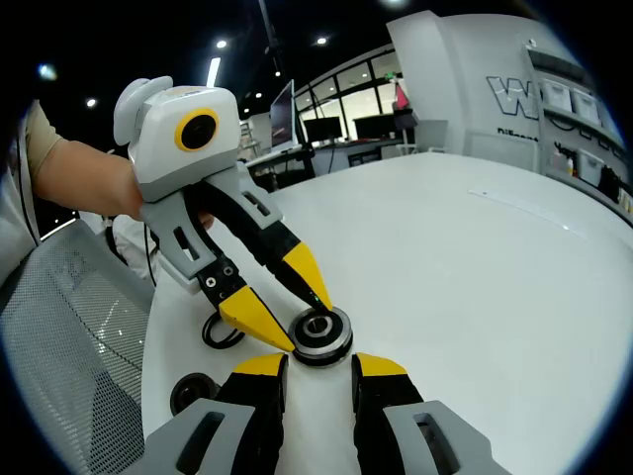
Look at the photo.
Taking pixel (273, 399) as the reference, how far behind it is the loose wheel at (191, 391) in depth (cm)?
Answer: 2.6 cm
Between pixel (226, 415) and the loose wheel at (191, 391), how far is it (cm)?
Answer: 7.4 cm
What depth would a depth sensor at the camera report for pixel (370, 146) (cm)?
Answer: 190.8 cm
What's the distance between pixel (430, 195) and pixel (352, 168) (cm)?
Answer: 38.7 cm
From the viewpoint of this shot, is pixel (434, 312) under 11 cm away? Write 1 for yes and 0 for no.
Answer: 0
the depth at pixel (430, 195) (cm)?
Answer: 34.4 cm
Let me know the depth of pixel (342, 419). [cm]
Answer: 8.9 cm
